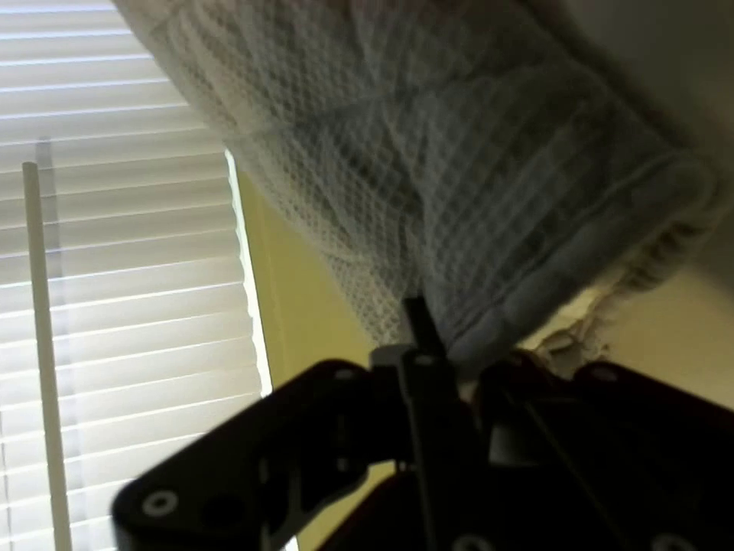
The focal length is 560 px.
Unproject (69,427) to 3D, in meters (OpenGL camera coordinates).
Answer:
(-0.208, -0.106, -0.379)

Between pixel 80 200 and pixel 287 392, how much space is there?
14.24 inches

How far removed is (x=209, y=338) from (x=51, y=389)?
0.111m

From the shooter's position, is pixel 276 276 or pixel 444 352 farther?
pixel 276 276

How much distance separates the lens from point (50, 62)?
41.6cm

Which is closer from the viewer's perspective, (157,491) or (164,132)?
(157,491)

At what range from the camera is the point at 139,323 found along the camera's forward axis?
404 millimetres

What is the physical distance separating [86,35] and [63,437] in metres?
0.305

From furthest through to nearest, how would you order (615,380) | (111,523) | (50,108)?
(50,108) > (615,380) > (111,523)

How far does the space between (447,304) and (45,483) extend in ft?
1.171

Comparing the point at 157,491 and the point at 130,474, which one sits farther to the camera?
the point at 130,474

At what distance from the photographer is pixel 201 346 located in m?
0.415

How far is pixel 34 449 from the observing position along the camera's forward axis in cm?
37.0

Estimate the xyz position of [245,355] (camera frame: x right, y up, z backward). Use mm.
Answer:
(-94, -61, -425)

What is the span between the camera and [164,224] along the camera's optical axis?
1.381 ft

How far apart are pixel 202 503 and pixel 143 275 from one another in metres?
0.358

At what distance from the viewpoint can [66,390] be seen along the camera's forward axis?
1.253 ft

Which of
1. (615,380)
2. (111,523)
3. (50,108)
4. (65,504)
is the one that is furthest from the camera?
(50,108)

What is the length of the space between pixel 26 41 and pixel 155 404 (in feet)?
0.962

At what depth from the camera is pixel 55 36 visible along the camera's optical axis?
1.381ft

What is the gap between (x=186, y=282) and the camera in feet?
1.374

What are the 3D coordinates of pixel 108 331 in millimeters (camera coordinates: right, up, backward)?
(-188, -41, -396)

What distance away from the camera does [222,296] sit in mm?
426
